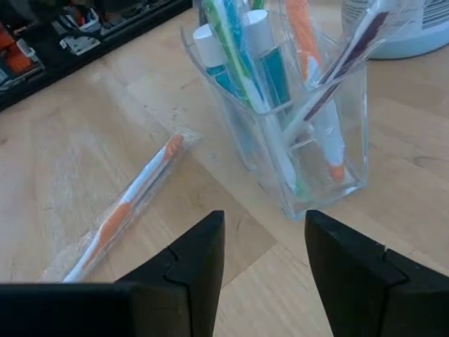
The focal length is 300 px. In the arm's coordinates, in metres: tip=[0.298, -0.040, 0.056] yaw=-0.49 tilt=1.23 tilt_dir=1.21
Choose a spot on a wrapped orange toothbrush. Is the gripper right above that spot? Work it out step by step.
Wrapped orange toothbrush: pixel (126, 211)
Spot straight below the gripper: (302, 298)
Error right in the image ≈ -0.117 m
Error up in the image ≈ 0.081 m
Image right, in the arm's axes = (cos(yaw), sin(yaw)) = (cos(-0.49), sin(-0.49)) = (0.882, -0.471)
Image up, in the arm's axes = (-sin(yaw), cos(yaw)) = (0.471, 0.882)
Move = error right × image right + error up × image up = -0.117 × (0.882, -0.471) + 0.081 × (0.471, 0.882) = (-0.065, 0.127) m
New position = tip + move = (0.298, -0.040) + (-0.065, 0.127) = (0.233, 0.087) m
Length of the move = √((-0.065)² + 0.127²) = 0.143 m
Lined up (within 0.02 m)? 0.143 ≥ 0.02, so no
